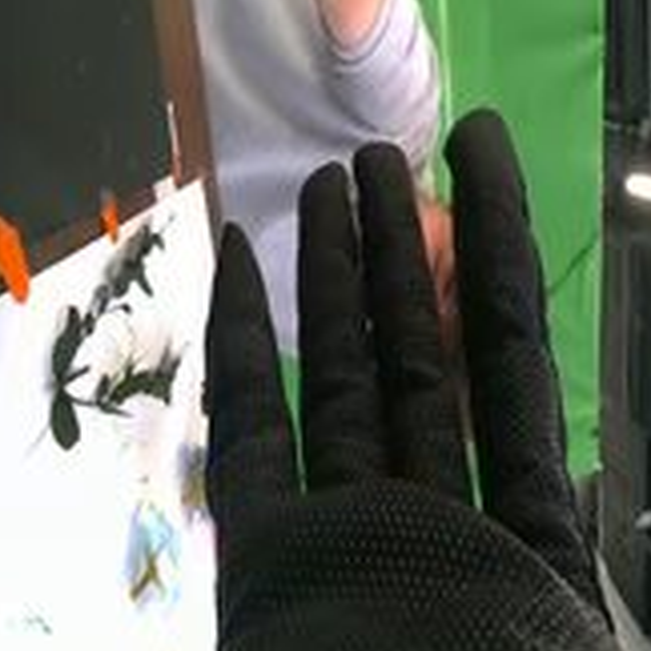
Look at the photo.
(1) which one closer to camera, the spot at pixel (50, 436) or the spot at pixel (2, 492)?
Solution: the spot at pixel (2, 492)
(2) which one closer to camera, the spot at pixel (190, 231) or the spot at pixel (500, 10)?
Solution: the spot at pixel (190, 231)
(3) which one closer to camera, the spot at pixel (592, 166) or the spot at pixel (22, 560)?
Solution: the spot at pixel (22, 560)
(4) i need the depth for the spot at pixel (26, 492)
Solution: ~18.7 centimetres
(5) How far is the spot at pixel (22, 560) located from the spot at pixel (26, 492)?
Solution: ~1.4 centimetres
